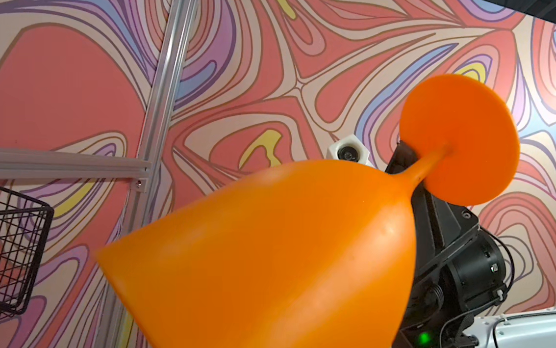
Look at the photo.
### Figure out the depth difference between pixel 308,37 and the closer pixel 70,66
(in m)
0.129 metres

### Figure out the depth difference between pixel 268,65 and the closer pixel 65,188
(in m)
0.110 metres

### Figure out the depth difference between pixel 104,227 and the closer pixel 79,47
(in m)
0.134 metres

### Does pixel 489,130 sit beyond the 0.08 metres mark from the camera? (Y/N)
Y

